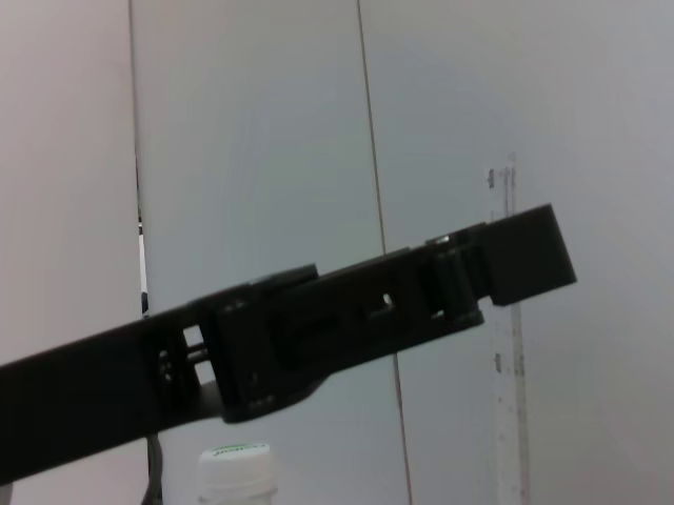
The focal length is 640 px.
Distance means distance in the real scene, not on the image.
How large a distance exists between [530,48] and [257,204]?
1.093 ft

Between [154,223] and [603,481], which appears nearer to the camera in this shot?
[603,481]

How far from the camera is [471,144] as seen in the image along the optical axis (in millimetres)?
507

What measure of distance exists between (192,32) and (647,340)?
0.626 metres

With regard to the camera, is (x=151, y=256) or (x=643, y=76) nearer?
(x=643, y=76)

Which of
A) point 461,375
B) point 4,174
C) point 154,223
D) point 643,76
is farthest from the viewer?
point 154,223

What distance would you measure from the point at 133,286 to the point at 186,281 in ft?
0.299

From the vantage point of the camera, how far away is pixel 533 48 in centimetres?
47.2

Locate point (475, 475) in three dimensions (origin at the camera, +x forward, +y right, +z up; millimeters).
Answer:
(500, 102, -173)

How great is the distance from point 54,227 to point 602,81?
61.6cm

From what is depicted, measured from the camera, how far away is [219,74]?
0.747m

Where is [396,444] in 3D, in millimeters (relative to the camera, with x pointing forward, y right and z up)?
(555, 45, -166)

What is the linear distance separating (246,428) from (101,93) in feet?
1.539

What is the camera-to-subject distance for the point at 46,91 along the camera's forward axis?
2.550 ft

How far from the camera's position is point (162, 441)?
0.813 metres

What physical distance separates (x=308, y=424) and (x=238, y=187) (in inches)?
10.67

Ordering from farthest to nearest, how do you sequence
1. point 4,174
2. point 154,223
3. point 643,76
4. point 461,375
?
point 154,223
point 4,174
point 461,375
point 643,76

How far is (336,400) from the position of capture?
0.606m

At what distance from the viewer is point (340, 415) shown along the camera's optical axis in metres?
0.601

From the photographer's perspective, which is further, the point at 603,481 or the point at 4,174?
the point at 4,174

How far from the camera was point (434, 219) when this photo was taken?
53.0 centimetres

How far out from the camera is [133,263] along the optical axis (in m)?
0.830

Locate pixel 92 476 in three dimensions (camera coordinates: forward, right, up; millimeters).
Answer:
(761, -298, -263)
